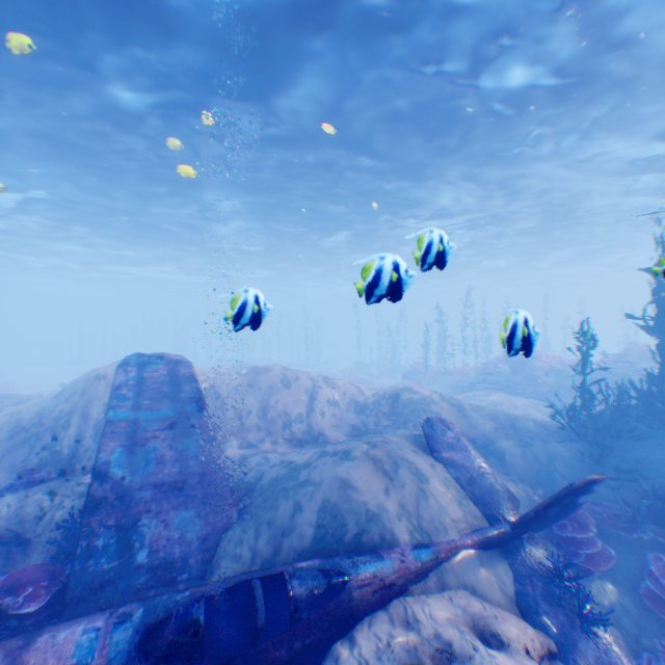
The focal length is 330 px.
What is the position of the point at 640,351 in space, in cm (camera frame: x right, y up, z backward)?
(1817, -113, -1961)

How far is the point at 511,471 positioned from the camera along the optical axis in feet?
28.0

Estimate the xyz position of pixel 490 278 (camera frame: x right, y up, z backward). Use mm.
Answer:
(24364, 8228, -51125)

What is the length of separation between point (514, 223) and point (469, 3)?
19.8 meters

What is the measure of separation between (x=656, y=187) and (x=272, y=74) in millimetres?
21903

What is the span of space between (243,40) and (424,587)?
13.4 m

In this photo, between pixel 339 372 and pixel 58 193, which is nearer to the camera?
pixel 58 193

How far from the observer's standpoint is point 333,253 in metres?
34.4

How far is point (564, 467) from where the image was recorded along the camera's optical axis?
858 cm

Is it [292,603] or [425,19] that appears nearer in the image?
[292,603]

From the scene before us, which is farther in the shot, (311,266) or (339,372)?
(311,266)

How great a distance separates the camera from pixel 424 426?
777 cm

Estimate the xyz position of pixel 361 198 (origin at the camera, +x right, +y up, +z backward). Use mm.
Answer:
(1760, 8226, -20484)

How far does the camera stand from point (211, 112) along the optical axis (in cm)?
1245

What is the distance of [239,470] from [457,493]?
4821mm

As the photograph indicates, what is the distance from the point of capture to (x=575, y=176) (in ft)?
57.4

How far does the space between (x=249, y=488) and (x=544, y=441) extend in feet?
26.1

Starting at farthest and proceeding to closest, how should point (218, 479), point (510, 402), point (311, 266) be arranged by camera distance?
point (311, 266)
point (510, 402)
point (218, 479)

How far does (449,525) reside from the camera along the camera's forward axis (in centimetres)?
564

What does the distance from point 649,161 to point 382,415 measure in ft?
60.1

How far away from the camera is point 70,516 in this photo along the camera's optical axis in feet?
21.6

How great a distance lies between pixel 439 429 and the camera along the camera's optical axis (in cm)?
775

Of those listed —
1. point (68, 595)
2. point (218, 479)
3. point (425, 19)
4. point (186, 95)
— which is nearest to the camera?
point (68, 595)
